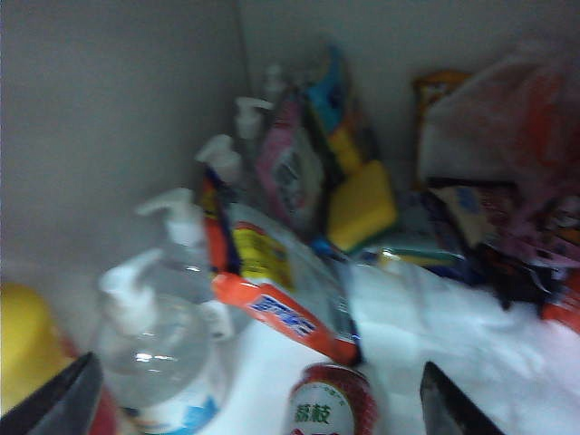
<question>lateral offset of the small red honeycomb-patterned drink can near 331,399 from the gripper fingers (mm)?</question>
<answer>30 millimetres to the right</answer>
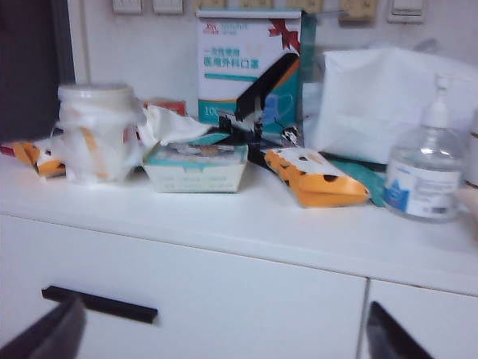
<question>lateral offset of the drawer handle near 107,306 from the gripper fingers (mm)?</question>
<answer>168 millimetres to the left</answer>
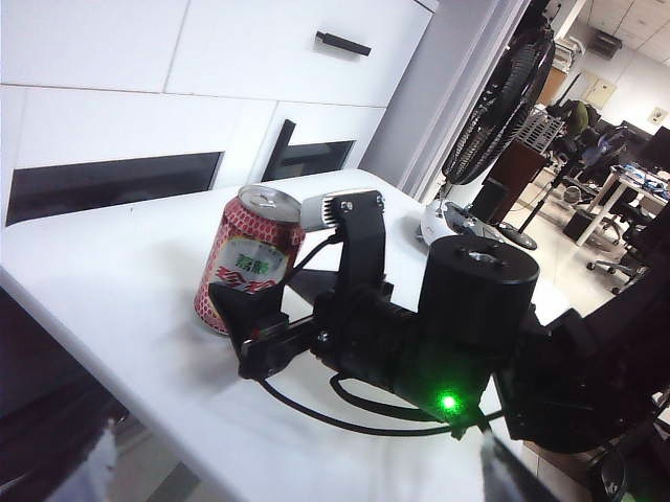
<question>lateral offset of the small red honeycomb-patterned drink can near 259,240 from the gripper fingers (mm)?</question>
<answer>51 millimetres to the left</answer>
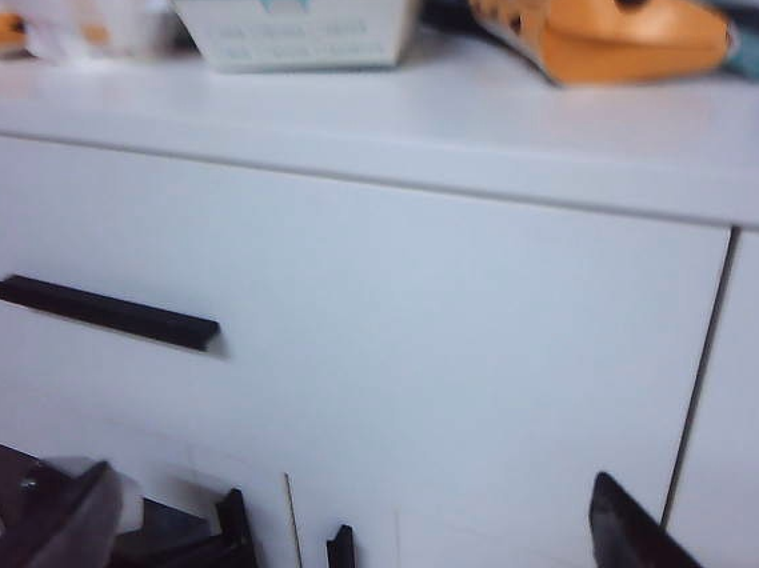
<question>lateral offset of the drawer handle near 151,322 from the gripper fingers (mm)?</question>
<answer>127 millimetres to the left</answer>
